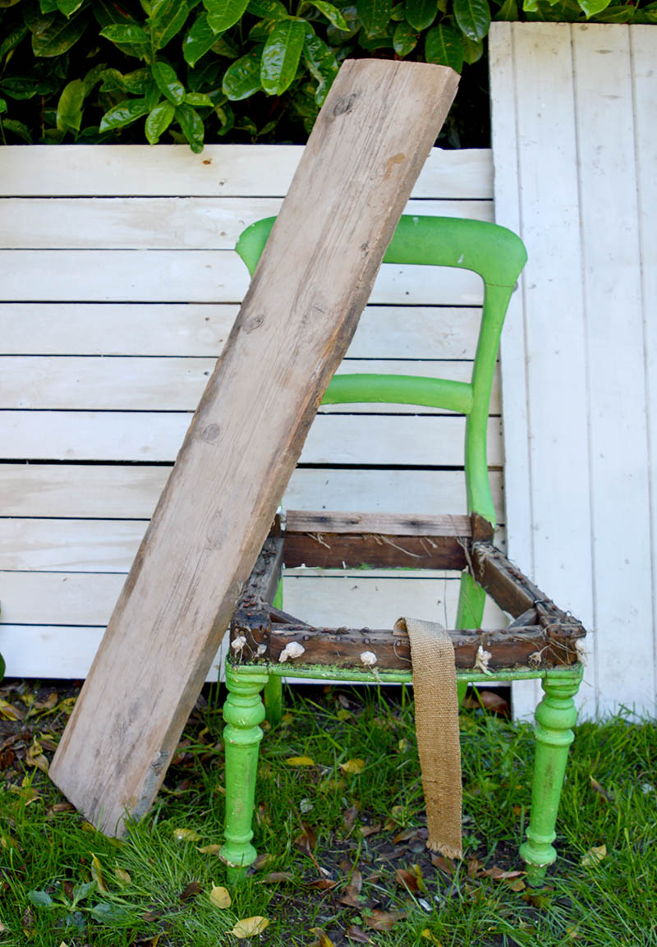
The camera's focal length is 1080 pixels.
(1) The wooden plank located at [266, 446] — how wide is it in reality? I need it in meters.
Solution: 0.15 m
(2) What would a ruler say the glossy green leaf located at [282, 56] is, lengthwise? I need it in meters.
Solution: 0.13 m
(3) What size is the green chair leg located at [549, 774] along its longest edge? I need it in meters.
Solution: 0.27 m
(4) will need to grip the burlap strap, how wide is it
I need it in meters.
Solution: 0.05 m
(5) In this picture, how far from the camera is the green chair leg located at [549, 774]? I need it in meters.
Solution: 1.41 m
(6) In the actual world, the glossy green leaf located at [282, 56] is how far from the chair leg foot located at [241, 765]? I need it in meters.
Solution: 1.13 m
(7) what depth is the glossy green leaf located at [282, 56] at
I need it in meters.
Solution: 1.78 m
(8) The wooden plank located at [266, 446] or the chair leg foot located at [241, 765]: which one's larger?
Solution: the wooden plank
